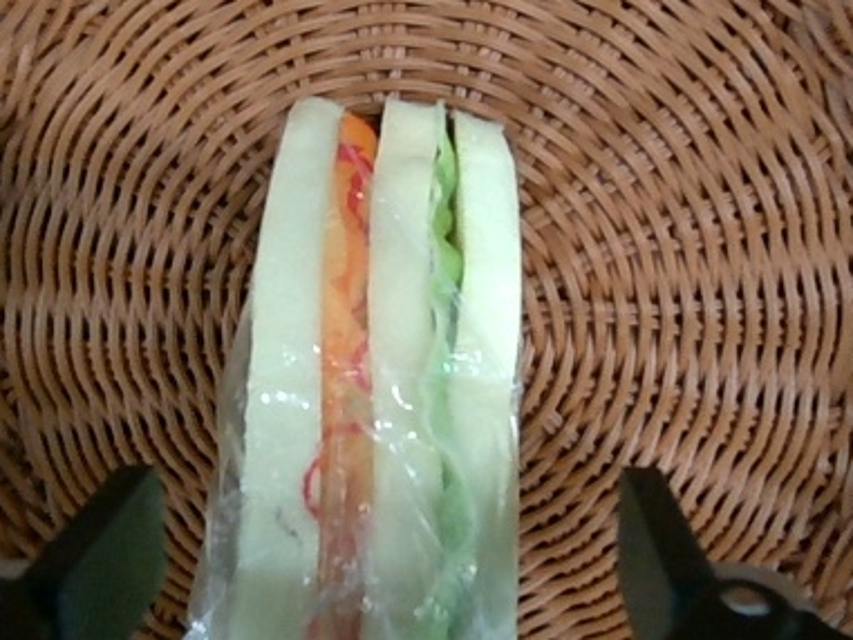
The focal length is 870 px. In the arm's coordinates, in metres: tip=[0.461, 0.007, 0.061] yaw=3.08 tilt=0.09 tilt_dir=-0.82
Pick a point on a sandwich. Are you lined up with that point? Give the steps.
Sandwich: pixel (377, 426)
Going straight down, the gripper lands at: (396, 491)
Gap right in the image ≈ -0.001 m
Gap up in the image ≈ 0.019 m
Image right, in the arm's axes = (cos(yaw), sin(yaw)) = (cos(3.08), sin(3.08)) = (-0.998, 0.062)
Image up, in the arm's axes = (-sin(yaw), cos(yaw)) = (-0.062, -0.998)
Move = gap right × image right + gap up × image up = -0.001 × (-0.998, 0.062) + 0.019 × (-0.062, -0.998) = (0.000, -0.019) m
Target = tip + move = (0.461, 0.007) + (0.000, -0.019) = (0.461, -0.012) m
Distance to move = √(0.000² + (-0.019)²) = 0.019 m
Lined up (within 0.02 m)? 0.019 < 0.02, so yes
